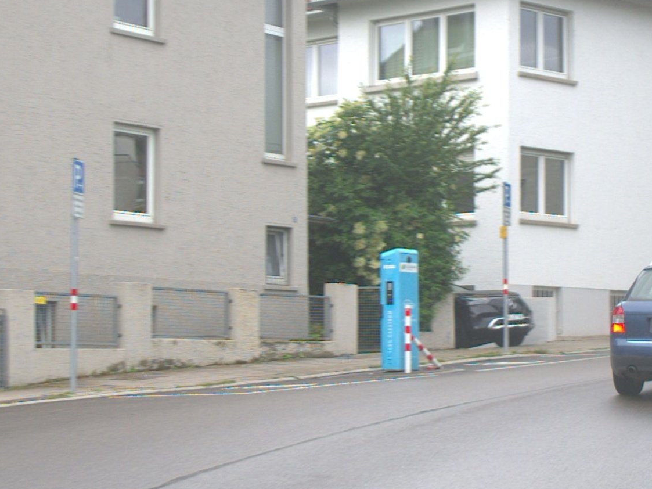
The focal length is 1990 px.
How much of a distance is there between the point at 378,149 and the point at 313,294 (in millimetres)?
4019

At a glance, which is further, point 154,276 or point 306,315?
point 306,315

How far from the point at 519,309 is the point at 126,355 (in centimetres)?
840

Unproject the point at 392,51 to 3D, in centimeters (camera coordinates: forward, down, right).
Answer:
(4344, -417, 145)

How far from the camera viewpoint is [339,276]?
3768 centimetres

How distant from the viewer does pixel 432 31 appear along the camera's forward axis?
42.8 metres

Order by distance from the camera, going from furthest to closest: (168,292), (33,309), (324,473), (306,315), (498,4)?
(498,4)
(306,315)
(168,292)
(33,309)
(324,473)

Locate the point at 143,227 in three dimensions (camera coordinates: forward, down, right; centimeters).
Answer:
(3122, -26, -287)

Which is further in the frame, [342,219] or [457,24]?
[457,24]

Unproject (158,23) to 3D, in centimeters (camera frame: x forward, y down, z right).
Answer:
(3219, -355, -271)

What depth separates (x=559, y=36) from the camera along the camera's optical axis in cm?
4171

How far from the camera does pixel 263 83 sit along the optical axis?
34010 millimetres

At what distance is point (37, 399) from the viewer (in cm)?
2388

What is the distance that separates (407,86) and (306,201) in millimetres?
3297

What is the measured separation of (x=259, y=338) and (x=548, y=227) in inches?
417

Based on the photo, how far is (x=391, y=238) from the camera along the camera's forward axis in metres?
35.8

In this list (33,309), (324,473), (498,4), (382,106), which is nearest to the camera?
(324,473)

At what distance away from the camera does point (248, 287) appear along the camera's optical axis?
110 feet

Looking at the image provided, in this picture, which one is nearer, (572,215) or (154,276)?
(154,276)

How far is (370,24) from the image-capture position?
4368 cm

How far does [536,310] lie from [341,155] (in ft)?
15.5

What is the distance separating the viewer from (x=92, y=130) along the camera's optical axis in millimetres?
30293

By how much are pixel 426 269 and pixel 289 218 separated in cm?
575
